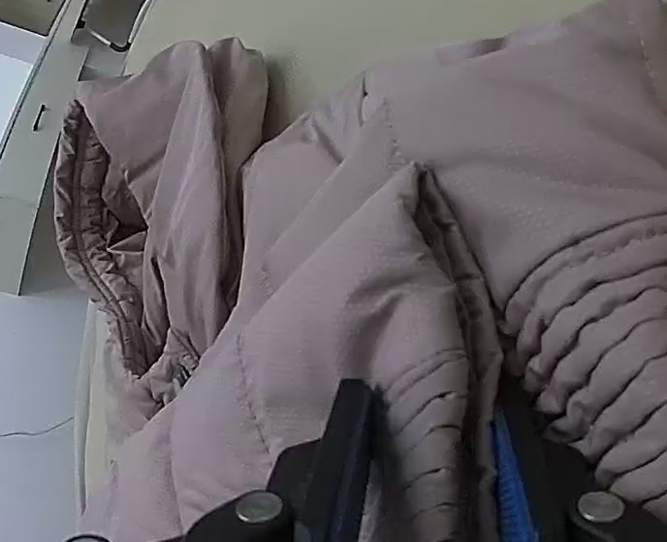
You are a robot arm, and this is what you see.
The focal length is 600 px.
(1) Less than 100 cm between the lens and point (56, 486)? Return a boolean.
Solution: False
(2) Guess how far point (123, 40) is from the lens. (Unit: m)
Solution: 2.31 m.
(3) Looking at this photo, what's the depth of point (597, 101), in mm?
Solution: 111 mm.
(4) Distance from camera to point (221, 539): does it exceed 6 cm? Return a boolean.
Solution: True
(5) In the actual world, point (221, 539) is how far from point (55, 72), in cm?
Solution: 237 cm.
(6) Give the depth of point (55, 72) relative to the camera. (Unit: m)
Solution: 2.03 m.
